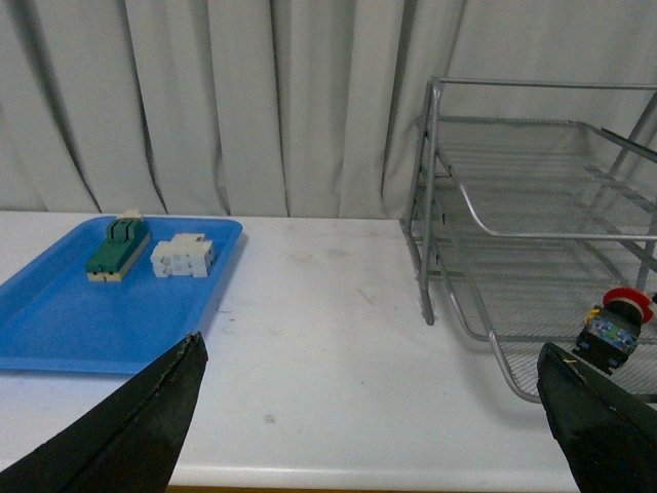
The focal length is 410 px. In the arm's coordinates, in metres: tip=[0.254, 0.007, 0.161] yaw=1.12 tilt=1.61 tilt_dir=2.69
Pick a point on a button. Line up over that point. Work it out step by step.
Button: at (614, 331)
Where the gripper would land: below the picture
Gap right in the picture ≈ 0.217 m
Gap up in the picture ≈ 0.169 m
Picture right, in the arm's axes = (cos(yaw), sin(yaw)) = (cos(1.12), sin(1.12)) = (0.436, 0.900)
Picture up, in the arm's axes = (-sin(yaw), cos(yaw)) = (-0.900, 0.436)
Move = gap right * picture right + gap up * picture up = 0.217 * (0.436, 0.900) + 0.169 * (-0.900, 0.436) = (-0.057, 0.269) m
Goal = tip + move = (0.254, 0.007) + (-0.057, 0.269) = (0.197, 0.276) m
Distance to move = sqrt((-0.057)^2 + 0.269^2) = 0.275 m
Lined up before the move (within 0.02 m)? 0.275 >= 0.02, so no
